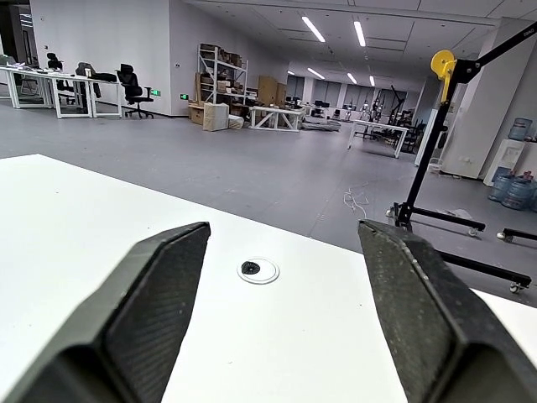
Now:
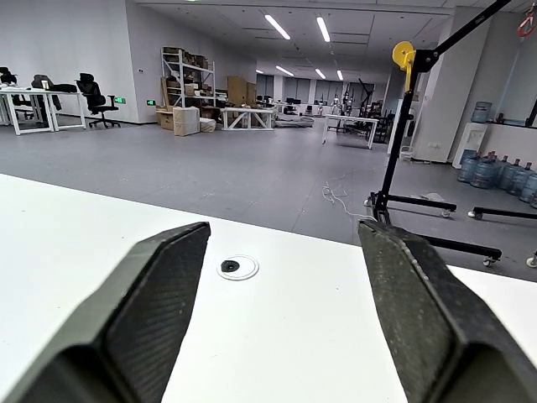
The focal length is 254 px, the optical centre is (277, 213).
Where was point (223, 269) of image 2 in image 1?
[243, 271]
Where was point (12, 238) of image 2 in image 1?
[44, 217]
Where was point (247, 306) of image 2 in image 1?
[262, 310]
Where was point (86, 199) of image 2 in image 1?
[116, 186]
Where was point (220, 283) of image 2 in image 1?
[240, 285]
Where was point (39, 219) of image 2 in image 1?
[71, 202]
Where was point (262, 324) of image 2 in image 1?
[276, 331]
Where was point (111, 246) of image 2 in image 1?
[135, 234]
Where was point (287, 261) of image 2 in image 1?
[306, 268]
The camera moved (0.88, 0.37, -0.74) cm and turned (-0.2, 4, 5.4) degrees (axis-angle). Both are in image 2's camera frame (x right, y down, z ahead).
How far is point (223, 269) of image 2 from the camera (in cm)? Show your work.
Same point in image 1: (243, 271)
Lens distortion: small
Corrected for the turn = (243, 271) rotated by (0.2, -4, -5.4) degrees = (230, 275)
Shift in x = 230 - 223 = 7 px, too small to triangulate
Depth by eye ≈ 36.3 cm
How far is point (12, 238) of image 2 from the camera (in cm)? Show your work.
Same point in image 1: (44, 217)
Lens distortion: small
Corrected for the turn = (44, 217) rotated by (0.2, -4, -5.4) degrees = (11, 241)
Shift in y = 241 - 238 = 3 px, too small to triangulate
Depth by eye ≈ 38.8 cm
